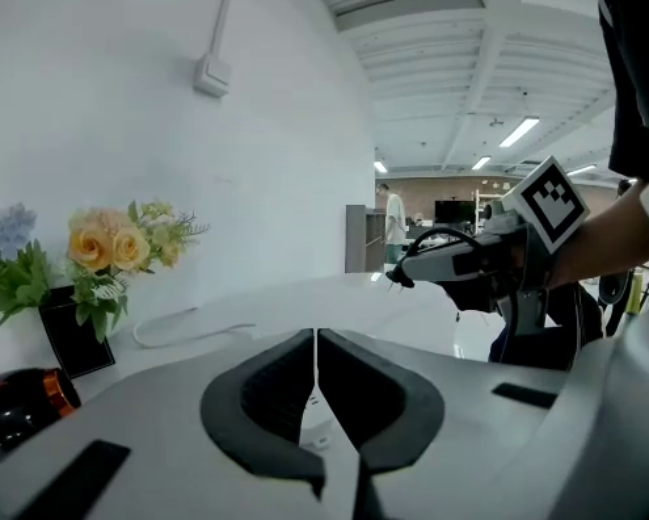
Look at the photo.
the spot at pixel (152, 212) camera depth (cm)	25
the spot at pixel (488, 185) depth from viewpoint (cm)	385
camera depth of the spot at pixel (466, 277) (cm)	17
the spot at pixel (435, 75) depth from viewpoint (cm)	153
